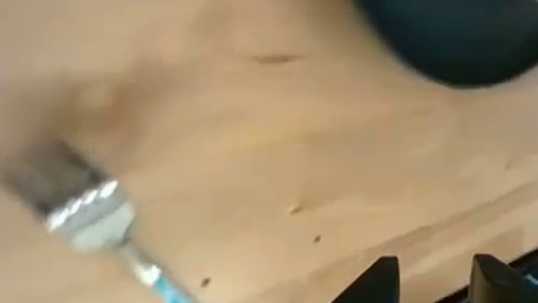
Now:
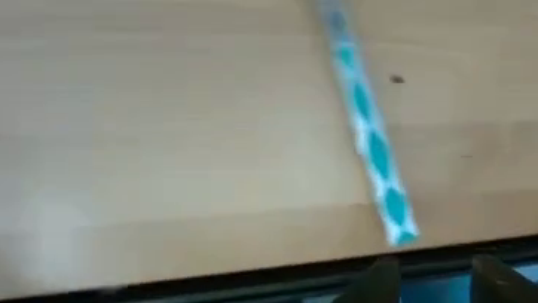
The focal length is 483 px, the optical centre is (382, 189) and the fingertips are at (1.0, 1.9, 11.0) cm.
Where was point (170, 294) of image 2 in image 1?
out of view
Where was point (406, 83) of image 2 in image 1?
[213, 280]
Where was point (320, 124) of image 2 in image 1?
out of view
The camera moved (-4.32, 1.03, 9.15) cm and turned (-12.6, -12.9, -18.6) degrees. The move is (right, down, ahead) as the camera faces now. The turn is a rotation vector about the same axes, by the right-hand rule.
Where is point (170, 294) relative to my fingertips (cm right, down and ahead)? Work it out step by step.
Same point in image 1: out of view, so can't triangulate
Depth by eye ~ 24.1 cm
Right of the camera = (x - centre x) * depth / focal length = (170 - 382) * 24.1 / 483 = -10.6 cm
Down from the camera = (y - centre y) * depth / focal length = (294 - 189) * 24.1 / 483 = 5.2 cm
Offset = (right, down, depth) - fingertips = (-10.6, 5.2, 24.1) - (1.0, 1.9, 11.0) = (-11.6, 3.3, 13.1) cm
Between the fingers? no
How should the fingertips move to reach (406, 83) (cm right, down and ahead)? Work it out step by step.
Same point in image 1: (213, 280)
Lens distortion: small
Without the rotation = (213, 280) rotated by (12.6, 12.9, 18.6) degrees = (325, 134)
Parallax in x = 325 - 406 = -81 px
Pixels from centre = 325 - 382 = -57 px
Depth = (focal length * move right - pixels from centre * move ahead) / parallax = (483 * (-4.32) - (-57) * 9.15) / (-81) = (-2086.56 - (-521.55)) / (-81) = -1565.01 / (-81) = 19.3 cm
Right of the camera = (x - centre x) * depth / focal length = (406 - 382) * 19.3 / 483 = 1.0 cm
Down from the camera = (y - centre y) * depth / focal length = (83 - 189) * 19.3 / 483 = -4.2 cm
Offset = (right, down, depth) - fingertips = (1.0, -4.2, 19.3) - (1.0, 1.9, 11.0) = (0.0, -6.1, 8.3) cm
Between the fingers? no
